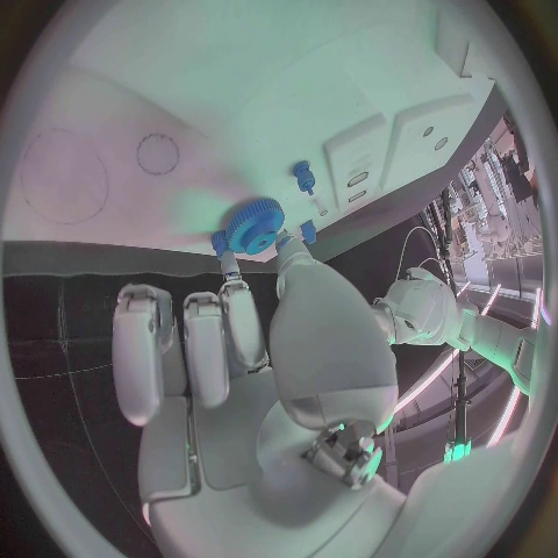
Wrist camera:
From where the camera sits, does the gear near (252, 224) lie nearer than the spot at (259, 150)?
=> no
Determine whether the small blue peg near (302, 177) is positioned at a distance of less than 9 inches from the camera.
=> yes
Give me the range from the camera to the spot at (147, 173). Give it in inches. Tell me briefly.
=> Close to 2.5 inches.
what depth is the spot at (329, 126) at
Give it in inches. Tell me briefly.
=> About 3.2 inches from the camera.
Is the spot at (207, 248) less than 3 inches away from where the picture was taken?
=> no
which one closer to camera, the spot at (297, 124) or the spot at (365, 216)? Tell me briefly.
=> The spot at (297, 124), I think.
